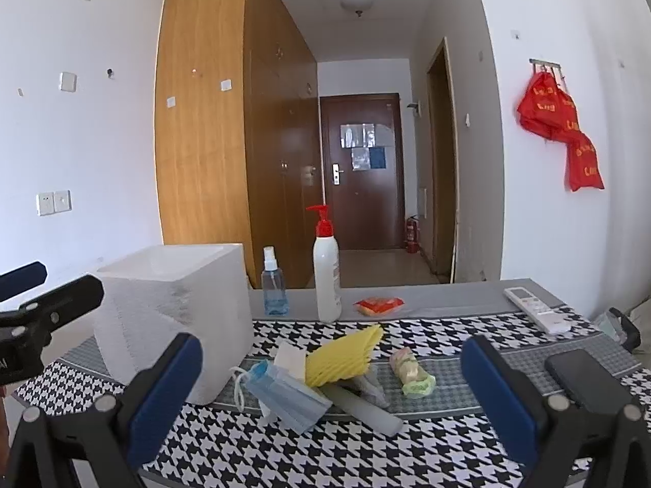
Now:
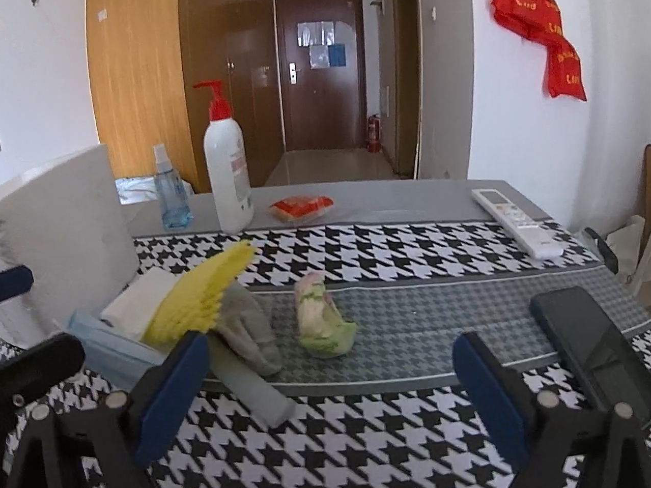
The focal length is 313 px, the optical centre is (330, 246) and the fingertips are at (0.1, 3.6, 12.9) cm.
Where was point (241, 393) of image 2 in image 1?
[365, 419]
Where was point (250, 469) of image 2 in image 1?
[378, 460]
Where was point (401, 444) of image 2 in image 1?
[468, 441]
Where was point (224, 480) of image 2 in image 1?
[361, 469]
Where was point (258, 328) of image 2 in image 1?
[373, 381]
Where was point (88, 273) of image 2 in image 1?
[229, 342]
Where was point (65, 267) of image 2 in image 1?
[217, 335]
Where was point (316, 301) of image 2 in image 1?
[413, 362]
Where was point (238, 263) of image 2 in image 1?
[375, 338]
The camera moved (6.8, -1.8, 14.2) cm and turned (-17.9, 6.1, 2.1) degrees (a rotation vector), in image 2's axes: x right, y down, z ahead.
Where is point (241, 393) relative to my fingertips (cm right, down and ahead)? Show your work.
In image 1: (365, 419)
Lens distortion: too large to triangulate
Depth by eye ≈ 18.8 cm
Right of the camera ≈ -6.1 cm
Down from the camera ≈ 10.0 cm
Offset = (right, down, depth) - fingertips = (-6.1, 10.0, 18.8) - (0.1, 3.6, 12.9) = (-6.2, 6.4, 5.9) cm
Would the fingertips close on that exact spot? no
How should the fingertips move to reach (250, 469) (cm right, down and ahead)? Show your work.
In image 1: (378, 460)
Lens distortion: noticeable, but triangulation still works here
Corrected for the turn = (378, 460) rotated by (17.9, -6.1, -2.1) degrees = (345, 336)
Shift in y = 336 - 469 = -133 px
Pixels from centre = 336 - 246 = 90 px
Depth = (focal length · move down - pixels from centre · move ahead) / shift = (313 · (-1.8) - 90 · 14.2) / (-133) = (-563.4 - 1278) / (-133) = -1841.4 / (-133) = 13.8 cm
Right of the camera ≈ -4.5 cm
Down from the camera ≈ 12.5 cm
Offset = (right, down, depth) - fingertips = (-4.5, 12.5, 13.8) - (0.1, 3.6, 12.9) = (-4.6, 8.9, 0.9) cm
Would the fingertips close on that exact spot? no
